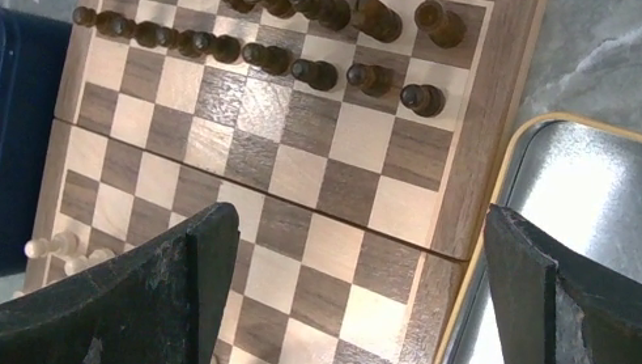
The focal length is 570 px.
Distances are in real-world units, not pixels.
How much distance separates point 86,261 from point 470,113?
0.264 metres

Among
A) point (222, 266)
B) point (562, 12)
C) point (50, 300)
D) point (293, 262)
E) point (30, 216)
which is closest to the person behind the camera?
point (50, 300)

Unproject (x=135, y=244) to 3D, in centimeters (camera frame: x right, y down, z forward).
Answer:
(-11.2, 3.7, 36.3)

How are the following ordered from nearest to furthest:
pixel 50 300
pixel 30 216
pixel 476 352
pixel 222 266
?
pixel 50 300, pixel 222 266, pixel 476 352, pixel 30 216

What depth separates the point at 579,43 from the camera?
257mm

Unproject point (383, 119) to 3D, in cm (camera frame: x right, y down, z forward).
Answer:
(3.2, -3.1, 28.0)

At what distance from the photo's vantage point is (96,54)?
0.375 m

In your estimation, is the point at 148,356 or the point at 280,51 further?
the point at 280,51

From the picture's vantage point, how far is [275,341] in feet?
1.037

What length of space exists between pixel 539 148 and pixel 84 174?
282 mm

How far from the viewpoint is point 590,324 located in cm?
7.3

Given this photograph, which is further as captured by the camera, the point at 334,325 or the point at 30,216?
the point at 30,216

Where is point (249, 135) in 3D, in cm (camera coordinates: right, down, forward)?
(-3.9, -2.6, 31.9)

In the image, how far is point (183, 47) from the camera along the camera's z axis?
1.063 feet

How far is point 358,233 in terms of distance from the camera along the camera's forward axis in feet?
0.948

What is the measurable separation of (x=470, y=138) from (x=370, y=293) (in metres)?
0.092

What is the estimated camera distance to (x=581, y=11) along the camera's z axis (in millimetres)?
256

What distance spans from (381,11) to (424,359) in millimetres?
166

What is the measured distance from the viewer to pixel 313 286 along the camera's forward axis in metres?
0.303

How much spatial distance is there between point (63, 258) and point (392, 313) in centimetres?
23.2

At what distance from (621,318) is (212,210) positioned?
0.315 feet

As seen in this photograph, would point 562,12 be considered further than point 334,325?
No

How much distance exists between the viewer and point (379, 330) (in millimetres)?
285
